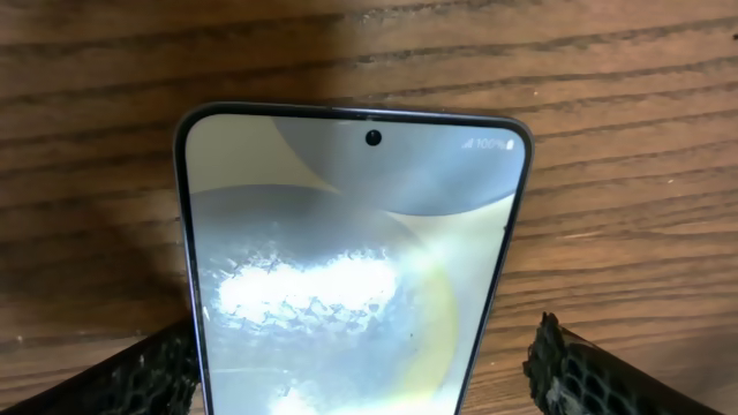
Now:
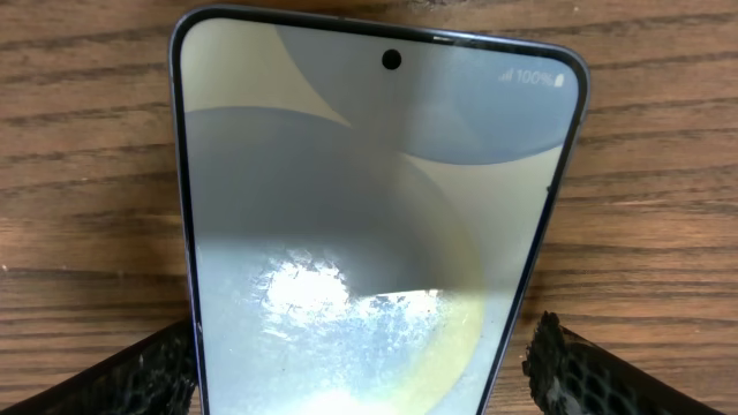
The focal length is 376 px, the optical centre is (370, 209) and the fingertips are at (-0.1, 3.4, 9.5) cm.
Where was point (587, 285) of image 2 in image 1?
[544, 301]
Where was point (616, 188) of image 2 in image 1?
[565, 225]
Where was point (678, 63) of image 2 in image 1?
[609, 131]
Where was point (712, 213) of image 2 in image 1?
[634, 239]
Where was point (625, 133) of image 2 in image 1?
[572, 183]
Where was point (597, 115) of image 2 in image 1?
[551, 172]
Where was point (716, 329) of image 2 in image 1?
[639, 324]
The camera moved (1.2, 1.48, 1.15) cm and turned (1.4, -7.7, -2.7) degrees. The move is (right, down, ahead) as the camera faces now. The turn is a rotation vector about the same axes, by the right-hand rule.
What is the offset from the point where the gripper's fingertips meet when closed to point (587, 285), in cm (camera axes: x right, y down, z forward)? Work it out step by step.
In image 1: (544, 301)
Lens distortion: small
Corrected for the turn = (544, 301) rotated by (-1.4, 7.7, 2.7) degrees = (606, 328)
Parallax in y = 328 − 285 = 43 px
Pixels from centre = 328 − 209 = 119 px
Depth = (focal length × move down − pixels from centre × move ahead) ÷ parallax = (376 × 1.48 − 119 × 1.15) ÷ 43 = (556.48 − 136.85) ÷ 43 = 419.63 ÷ 43 = 9.8 cm
Right of the camera = (x − centre x) × depth ÷ focal length = (587 − 370) × 9.8 ÷ 376 = 5.7 cm
Down from the camera = (y − centre y) × depth ÷ focal length = (285 − 209) × 9.8 ÷ 376 = 2.0 cm
Offset = (right, down, depth) − fingertips = (5.7, 2.0, 9.8) − (-0.1, 3.4, 9.5) = (5.8, -1.4, 0.3) cm
Would closing now pinch that exact spot? no
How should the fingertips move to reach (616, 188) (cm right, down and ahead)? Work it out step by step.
In image 1: (565, 225)
Lens distortion: small
Corrected for the turn = (565, 225) rotated by (-1.4, 7.7, 2.7) degrees = (633, 247)
Parallax in y = 247 − 188 = 59 px
Pixels from centre = 247 − 209 = 38 px
Depth = (focal length × move down − pixels from centre × move ahead) ÷ parallax = (376 × 1.48 − 38 × 1.15) ÷ 59 = (556.48 − 43.7) ÷ 59 = 512.78 ÷ 59 = 8.7 cm
Right of the camera = (x − centre x) × depth ÷ focal length = (616 − 370) × 8.7 ÷ 376 = 5.7 cm
Down from the camera = (y − centre y) × depth ÷ focal length = (188 − 209) × 8.7 ÷ 376 = -0.5 cm
Offset = (right, down, depth) − fingertips = (5.7, -0.5, 8.7) − (-0.1, 3.4, 9.5) = (5.8, -3.9, -0.8) cm
Would closing now pinch that exact spot? no
